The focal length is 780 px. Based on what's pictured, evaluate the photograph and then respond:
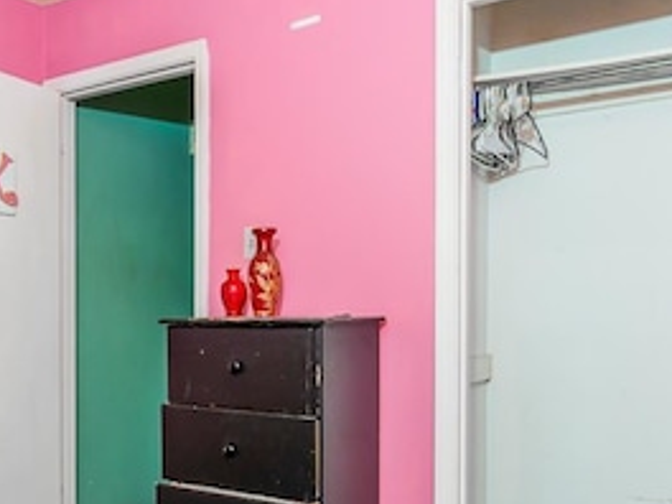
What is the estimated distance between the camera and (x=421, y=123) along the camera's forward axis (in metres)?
2.42

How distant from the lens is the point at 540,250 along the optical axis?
2.96m

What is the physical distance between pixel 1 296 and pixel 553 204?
80.6 inches

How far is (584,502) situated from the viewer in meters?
2.84

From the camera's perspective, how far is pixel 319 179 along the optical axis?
258cm

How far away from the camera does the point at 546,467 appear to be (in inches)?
114

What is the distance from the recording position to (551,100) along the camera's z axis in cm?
294

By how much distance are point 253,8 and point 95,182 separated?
48.3 inches

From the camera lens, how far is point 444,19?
241 centimetres

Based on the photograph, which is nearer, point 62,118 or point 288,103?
point 288,103

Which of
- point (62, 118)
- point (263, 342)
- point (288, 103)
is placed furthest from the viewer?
point (62, 118)

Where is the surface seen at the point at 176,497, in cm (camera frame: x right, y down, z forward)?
(-48, 74, 226)

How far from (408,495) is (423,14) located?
144 cm

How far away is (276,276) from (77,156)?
54.9 inches

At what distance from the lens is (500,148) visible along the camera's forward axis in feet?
9.34

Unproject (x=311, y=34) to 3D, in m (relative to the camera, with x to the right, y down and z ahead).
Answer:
(-0.10, -0.70, 2.62)

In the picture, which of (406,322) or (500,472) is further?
(500,472)

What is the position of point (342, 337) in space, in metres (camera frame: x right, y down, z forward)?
(0.01, 0.25, 2.24)

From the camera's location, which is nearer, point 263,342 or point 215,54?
point 263,342

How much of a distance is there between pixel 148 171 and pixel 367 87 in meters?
1.69

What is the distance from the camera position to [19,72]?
314 cm

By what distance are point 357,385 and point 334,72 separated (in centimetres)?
100

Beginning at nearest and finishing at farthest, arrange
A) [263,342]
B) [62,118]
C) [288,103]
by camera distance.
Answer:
[263,342], [288,103], [62,118]
